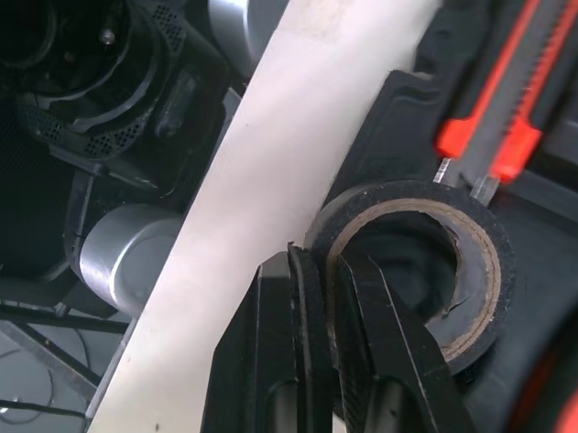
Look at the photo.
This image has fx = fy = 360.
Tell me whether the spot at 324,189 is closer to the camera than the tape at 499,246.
No.
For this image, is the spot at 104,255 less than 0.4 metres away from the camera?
Yes.
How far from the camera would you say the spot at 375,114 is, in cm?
The spot at 375,114 is at a depth of 13 centimetres.
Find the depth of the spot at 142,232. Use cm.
From where the picture was taken, the spot at 142,232 is about 27 centimetres away.
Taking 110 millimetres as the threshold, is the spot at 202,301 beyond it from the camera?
Yes.
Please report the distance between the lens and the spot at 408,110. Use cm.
Along the camera's viewing axis, the spot at 408,110 is 13 centimetres out.
